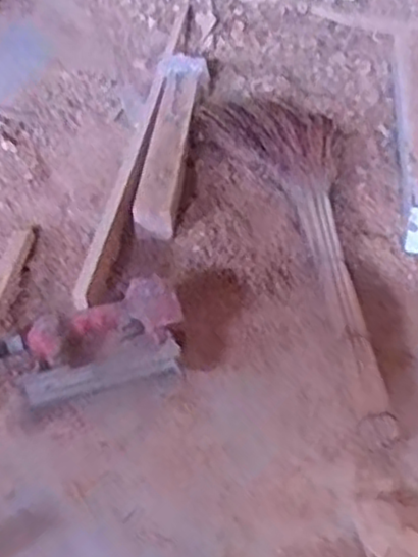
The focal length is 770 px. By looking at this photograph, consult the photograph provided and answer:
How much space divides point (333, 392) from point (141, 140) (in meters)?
0.624

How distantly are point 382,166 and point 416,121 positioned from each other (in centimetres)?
9.4

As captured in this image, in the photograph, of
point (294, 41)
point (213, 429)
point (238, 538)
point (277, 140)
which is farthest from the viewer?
point (294, 41)

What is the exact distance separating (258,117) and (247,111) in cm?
3.7

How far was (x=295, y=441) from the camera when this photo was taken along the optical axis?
2.976 ft

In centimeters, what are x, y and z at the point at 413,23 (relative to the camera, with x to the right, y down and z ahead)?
(41.6, -51.5, 161.2)

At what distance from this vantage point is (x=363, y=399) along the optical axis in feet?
3.133

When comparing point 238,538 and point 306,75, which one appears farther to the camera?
point 306,75

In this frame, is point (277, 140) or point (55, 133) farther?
point (55, 133)

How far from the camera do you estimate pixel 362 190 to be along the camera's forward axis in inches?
51.22

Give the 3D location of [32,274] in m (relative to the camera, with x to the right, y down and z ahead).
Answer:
(-0.273, -0.006, 1.195)

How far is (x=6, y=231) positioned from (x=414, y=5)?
0.967 metres

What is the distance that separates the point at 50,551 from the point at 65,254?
55.3 cm

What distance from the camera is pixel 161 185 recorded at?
4.094 feet

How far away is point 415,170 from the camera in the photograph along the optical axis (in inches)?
46.14

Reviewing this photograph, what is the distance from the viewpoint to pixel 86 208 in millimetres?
1313

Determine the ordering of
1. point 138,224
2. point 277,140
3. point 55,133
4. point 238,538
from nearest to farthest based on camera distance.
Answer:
point 238,538 < point 138,224 < point 277,140 < point 55,133

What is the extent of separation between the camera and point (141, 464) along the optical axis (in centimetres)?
89.0

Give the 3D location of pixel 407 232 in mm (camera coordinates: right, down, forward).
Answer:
(293, -67, 1146)

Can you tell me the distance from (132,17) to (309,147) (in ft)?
2.454

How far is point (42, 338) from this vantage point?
3.410ft

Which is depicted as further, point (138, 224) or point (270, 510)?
point (138, 224)

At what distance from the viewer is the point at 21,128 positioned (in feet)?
4.948
